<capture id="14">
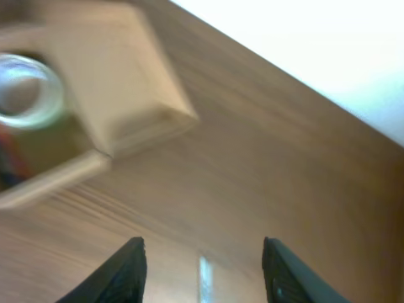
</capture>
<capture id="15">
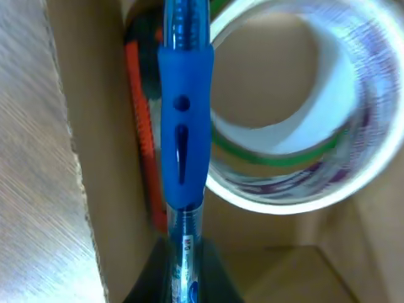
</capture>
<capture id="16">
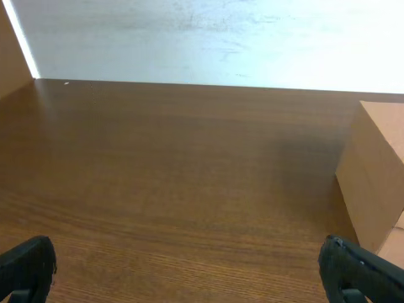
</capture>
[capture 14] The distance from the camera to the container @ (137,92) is 0.48 m.
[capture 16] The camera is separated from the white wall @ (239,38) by 0.54 m.
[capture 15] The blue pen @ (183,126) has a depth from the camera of 0.07 m.
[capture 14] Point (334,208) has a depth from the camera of 0.58 m.
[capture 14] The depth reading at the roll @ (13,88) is 0.41 m.
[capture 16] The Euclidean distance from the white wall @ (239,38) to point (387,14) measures 0.25 m.
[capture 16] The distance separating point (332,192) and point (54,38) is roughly 0.65 m.
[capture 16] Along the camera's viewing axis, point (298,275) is 0.24 m out.
